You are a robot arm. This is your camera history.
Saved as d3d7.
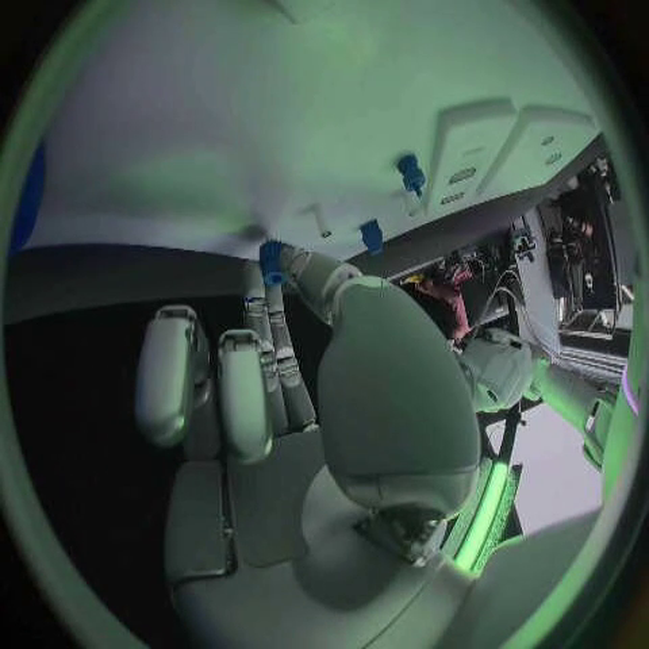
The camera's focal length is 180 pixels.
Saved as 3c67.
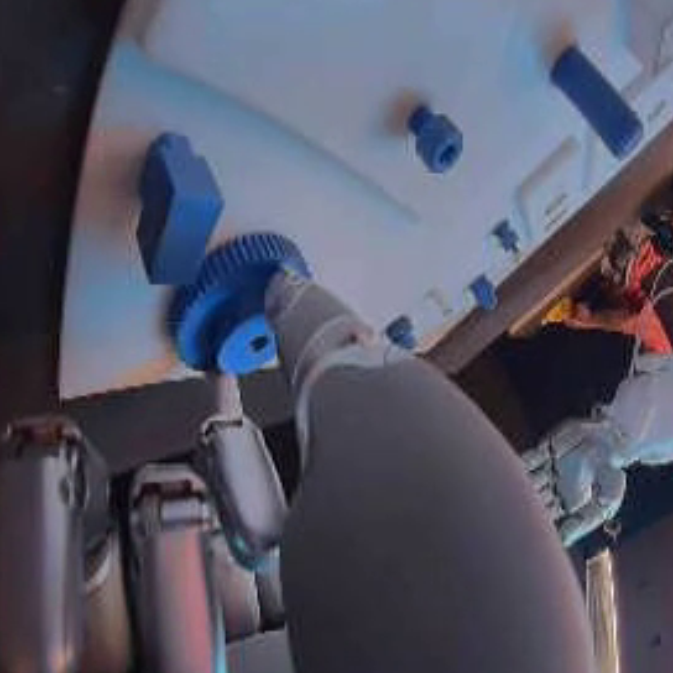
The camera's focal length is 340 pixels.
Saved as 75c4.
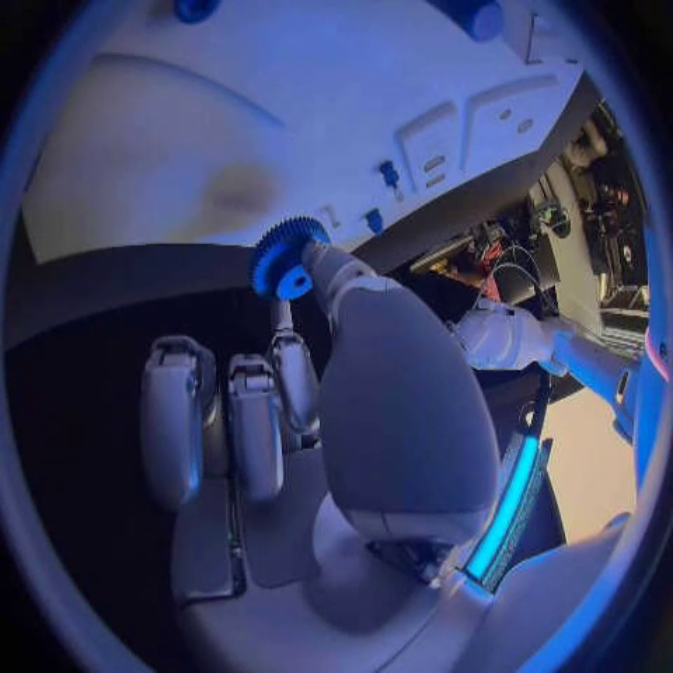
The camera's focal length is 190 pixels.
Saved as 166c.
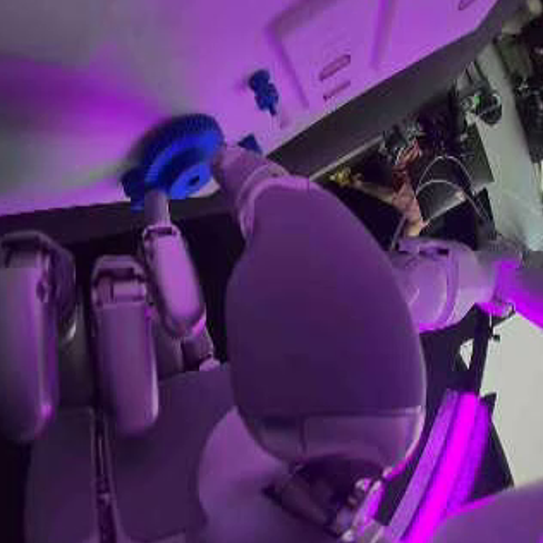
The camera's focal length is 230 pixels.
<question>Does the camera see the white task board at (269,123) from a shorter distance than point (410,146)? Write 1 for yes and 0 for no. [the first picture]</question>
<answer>1</answer>
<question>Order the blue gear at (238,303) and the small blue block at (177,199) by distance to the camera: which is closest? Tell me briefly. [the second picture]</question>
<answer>The small blue block, it seems.</answer>
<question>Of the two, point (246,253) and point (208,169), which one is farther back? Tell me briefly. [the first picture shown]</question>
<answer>Looks like point (246,253).</answer>
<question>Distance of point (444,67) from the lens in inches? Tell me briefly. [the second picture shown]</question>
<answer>Maybe 3.5 inches.</answer>
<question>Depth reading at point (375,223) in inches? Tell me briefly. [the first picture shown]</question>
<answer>Maybe 6.5 inches.</answer>
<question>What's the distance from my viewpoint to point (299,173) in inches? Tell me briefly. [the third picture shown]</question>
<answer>Roughly 4.8 inches from the viewpoint.</answer>
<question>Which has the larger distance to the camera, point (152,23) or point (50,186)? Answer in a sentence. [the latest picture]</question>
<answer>My answer is point (50,186).</answer>
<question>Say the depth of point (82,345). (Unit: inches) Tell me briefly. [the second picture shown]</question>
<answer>Looks like 4.0 inches.</answer>
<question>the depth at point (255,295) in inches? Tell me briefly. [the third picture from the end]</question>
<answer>Close to 5.0 inches.</answer>
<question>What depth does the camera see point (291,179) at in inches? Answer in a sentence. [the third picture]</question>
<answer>I'd say 5.0 inches.</answer>
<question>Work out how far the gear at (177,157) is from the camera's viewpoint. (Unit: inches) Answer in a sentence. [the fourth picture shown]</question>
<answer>The camera is 5.0 inches from the gear at (177,157).</answer>
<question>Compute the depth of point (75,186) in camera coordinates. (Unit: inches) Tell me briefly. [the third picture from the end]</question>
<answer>Roughly 2.8 inches from the viewpoint.</answer>
